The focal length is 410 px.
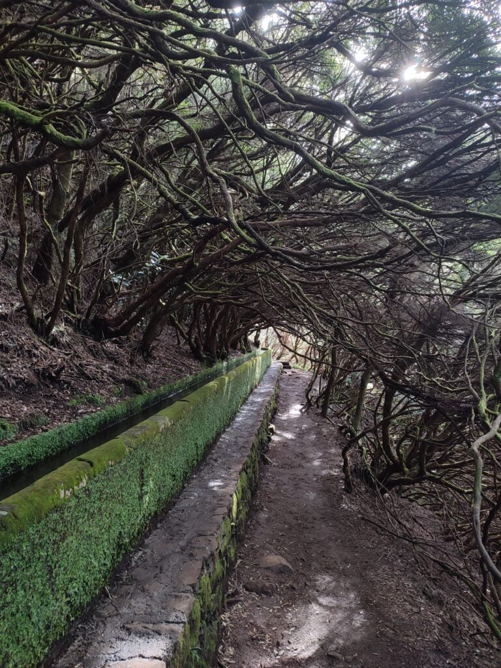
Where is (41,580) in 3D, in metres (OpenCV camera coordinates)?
(-1.20, 1.41, 2.34)

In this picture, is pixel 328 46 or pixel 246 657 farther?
pixel 328 46

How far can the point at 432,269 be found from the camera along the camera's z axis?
5602 millimetres

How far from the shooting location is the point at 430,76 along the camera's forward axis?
488cm

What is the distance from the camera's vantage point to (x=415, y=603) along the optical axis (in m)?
4.83

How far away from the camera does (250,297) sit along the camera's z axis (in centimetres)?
1041

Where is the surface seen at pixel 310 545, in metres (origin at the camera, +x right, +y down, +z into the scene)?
(0.87, 3.08, 5.96)

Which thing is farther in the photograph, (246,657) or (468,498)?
(468,498)

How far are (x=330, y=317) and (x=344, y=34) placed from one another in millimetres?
3558

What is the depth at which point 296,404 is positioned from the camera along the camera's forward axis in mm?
16609

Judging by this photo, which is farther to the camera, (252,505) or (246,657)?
(252,505)

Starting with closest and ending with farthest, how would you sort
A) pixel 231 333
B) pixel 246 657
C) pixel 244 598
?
pixel 246 657 → pixel 244 598 → pixel 231 333

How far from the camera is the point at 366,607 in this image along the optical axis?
4.68m

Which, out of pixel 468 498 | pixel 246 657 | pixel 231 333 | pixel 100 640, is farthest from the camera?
pixel 231 333

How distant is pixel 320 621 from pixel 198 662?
72.9 inches

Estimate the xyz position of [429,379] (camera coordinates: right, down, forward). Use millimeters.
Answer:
(2040, 524, 4656)

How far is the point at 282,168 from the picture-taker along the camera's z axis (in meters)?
9.62

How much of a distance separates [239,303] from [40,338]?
4247 millimetres

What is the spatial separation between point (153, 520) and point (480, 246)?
23.5ft

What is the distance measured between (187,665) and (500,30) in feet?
22.2

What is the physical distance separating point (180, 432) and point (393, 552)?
363 centimetres

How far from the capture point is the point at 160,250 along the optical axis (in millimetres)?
10164

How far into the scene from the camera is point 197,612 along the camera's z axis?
319cm
